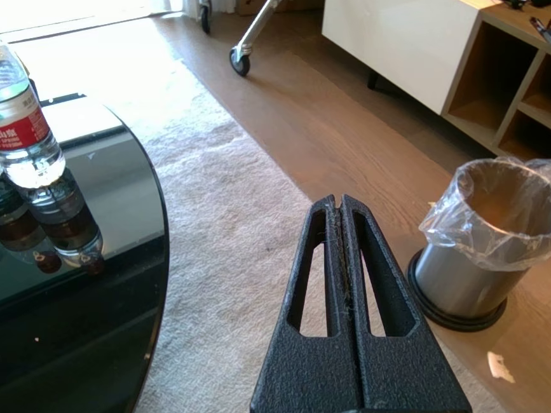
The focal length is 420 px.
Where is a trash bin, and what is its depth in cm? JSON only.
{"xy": [512, 207], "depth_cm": 82.8}
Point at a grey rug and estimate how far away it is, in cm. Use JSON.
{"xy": [238, 205], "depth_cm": 109.6}
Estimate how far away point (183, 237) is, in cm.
101.6
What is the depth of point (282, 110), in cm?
140.3
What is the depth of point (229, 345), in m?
0.84
